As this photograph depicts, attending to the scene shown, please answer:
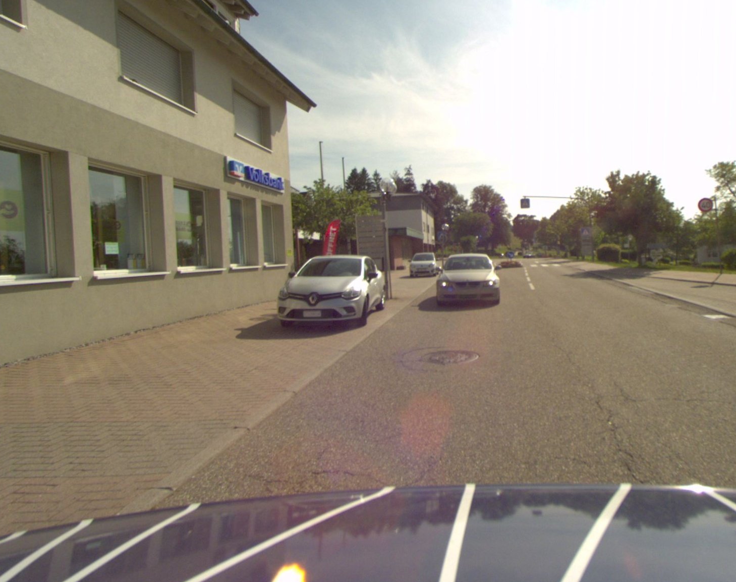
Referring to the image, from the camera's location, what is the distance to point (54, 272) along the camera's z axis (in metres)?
8.28

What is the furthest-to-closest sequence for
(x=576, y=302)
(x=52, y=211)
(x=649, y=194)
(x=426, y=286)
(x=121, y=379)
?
1. (x=649, y=194)
2. (x=426, y=286)
3. (x=576, y=302)
4. (x=52, y=211)
5. (x=121, y=379)

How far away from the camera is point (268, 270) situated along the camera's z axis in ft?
48.2

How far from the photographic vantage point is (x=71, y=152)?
8228 millimetres

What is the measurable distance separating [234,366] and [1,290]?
10.7 ft

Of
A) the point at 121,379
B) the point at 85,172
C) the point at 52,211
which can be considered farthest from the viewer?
the point at 85,172

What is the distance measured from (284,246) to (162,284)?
6.01 meters

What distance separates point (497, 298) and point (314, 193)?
424 inches

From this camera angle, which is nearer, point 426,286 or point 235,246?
point 235,246

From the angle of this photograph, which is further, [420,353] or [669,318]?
[669,318]

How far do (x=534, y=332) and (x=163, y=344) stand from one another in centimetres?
669

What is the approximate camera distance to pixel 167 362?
7.94m

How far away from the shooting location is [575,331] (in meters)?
7.93

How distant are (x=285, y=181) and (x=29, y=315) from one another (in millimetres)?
9433

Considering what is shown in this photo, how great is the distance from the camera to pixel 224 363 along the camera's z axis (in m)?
7.68

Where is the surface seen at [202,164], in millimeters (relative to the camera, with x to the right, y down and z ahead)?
(-3608, -2932, 11481)

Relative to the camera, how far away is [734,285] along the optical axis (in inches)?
493

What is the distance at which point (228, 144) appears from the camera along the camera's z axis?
12656mm

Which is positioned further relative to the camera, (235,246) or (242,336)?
(235,246)

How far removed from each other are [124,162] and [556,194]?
35.6 meters

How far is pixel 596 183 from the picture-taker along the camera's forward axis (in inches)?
2654

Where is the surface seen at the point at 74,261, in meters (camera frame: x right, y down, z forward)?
(-4.35, -0.50, 8.33)

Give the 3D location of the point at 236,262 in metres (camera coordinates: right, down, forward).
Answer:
(-3.51, -0.86, 14.26)
